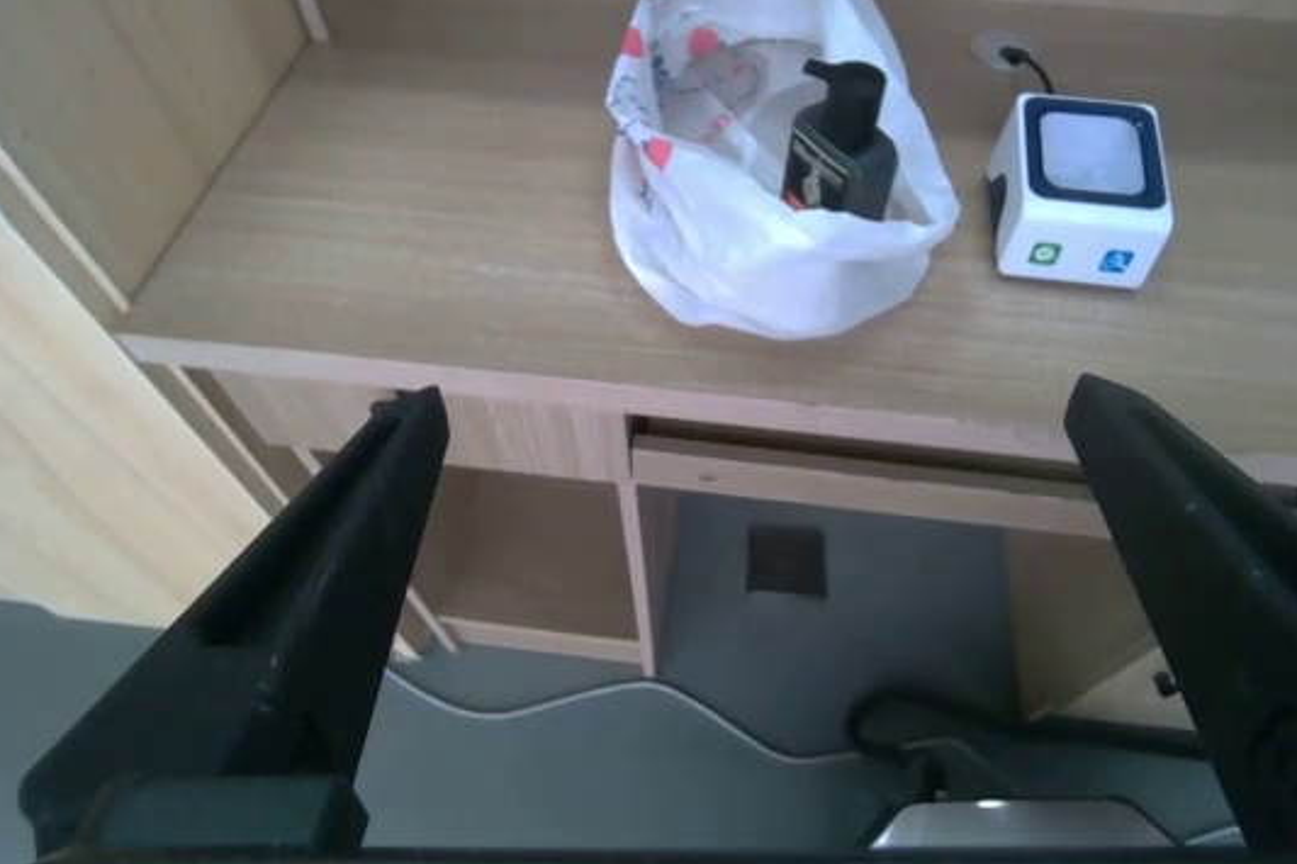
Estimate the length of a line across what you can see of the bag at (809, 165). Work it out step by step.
Actual size ≈ 21.5 cm
Endpoints: (611, 165), (942, 165)
Size in the image = 942 - 611 = 331 px
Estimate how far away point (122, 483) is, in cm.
69.1
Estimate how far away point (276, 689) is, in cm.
7.7
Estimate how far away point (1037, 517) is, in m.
0.595
